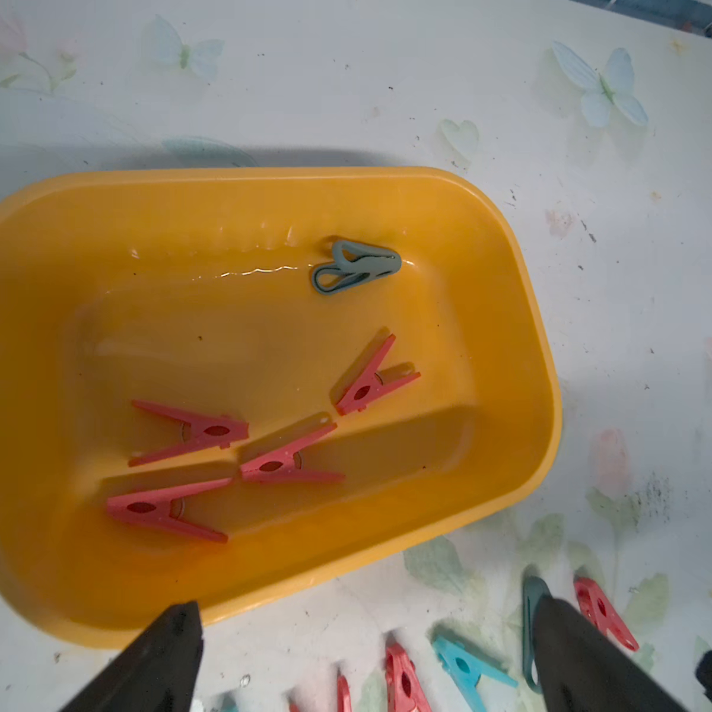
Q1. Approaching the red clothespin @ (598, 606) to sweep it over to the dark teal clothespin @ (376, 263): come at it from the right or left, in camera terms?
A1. right

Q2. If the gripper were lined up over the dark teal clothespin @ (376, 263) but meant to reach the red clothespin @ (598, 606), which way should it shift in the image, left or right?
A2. right

